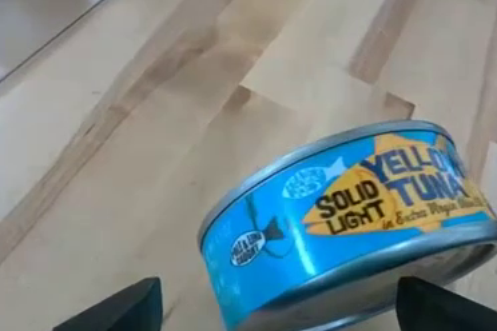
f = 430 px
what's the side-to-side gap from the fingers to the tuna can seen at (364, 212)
Right by 17 mm
